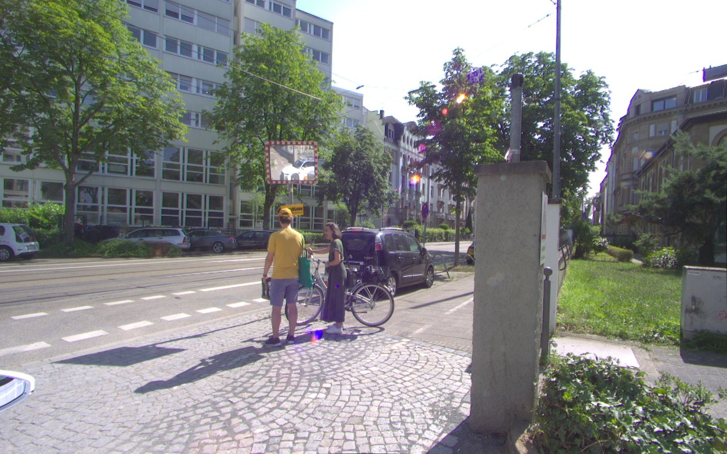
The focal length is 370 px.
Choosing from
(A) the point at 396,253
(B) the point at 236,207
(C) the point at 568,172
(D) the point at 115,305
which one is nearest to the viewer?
(D) the point at 115,305

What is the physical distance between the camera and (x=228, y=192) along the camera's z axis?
110ft

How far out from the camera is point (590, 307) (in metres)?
6.77

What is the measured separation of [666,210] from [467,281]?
32.4 ft

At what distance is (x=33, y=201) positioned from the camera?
2489cm

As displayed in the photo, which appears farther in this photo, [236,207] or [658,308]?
[236,207]

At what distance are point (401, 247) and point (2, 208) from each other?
28491 millimetres

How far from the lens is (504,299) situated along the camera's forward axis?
8.73 meters

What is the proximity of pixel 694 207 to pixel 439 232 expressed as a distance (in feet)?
158

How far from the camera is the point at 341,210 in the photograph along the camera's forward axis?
4758 centimetres

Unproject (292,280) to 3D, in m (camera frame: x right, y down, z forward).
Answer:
(-0.95, 0.60, 4.94)

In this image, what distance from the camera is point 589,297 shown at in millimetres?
7569

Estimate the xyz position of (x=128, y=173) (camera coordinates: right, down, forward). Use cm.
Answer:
(-1854, -455, 2929)

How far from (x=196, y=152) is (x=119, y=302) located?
30.1 m

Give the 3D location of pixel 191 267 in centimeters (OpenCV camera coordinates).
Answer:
(-647, 120, 1393)

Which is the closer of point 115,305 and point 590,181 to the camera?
point 115,305

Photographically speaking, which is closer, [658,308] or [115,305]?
[658,308]

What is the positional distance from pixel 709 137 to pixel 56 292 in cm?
2845

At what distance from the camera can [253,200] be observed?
38.7 metres

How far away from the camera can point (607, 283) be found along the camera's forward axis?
9802mm

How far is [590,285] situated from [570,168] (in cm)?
1958

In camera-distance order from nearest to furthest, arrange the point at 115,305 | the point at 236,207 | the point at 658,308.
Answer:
the point at 658,308 < the point at 115,305 < the point at 236,207

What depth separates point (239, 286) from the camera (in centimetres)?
984
